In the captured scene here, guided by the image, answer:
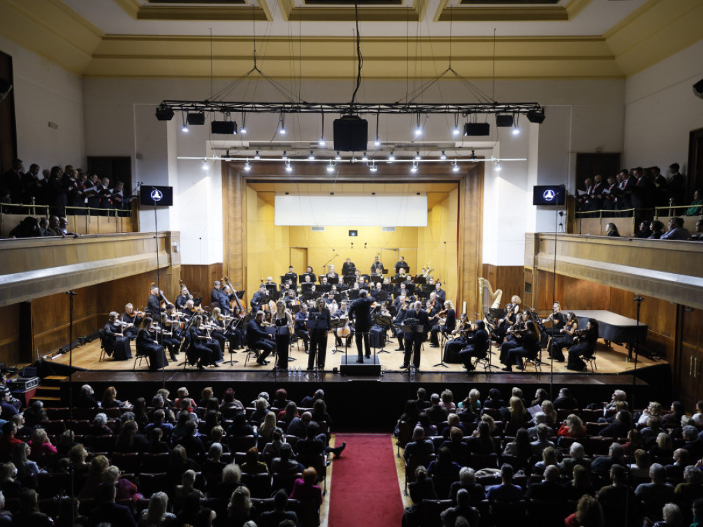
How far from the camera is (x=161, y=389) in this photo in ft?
23.6

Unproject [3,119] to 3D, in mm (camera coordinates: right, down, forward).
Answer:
(-7355, -3047, 11083)

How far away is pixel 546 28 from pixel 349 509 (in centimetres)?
1142

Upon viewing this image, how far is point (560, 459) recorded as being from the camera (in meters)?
5.65

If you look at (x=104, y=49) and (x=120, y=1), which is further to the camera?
(x=104, y=49)

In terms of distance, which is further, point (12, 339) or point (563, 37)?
point (563, 37)

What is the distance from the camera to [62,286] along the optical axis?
370 inches

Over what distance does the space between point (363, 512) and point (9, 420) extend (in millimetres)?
4809

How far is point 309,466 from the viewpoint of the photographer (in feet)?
19.3

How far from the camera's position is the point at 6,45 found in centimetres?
1100

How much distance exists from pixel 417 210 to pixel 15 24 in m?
11.1

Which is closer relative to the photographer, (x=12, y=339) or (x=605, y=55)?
(x=12, y=339)

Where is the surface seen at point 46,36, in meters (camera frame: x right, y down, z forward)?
(-6.82, -5.07, 11.72)

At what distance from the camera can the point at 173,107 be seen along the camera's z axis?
12.3 metres

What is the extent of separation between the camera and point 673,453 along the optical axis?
5959 millimetres

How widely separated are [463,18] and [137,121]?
8.94 meters

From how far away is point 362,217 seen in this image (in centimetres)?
1648

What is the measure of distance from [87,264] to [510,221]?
35.1 feet

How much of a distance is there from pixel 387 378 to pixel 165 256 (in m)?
7.98

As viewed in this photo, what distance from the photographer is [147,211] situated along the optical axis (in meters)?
14.4

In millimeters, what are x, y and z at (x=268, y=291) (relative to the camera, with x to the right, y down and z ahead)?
(-2166, 730, 13619)
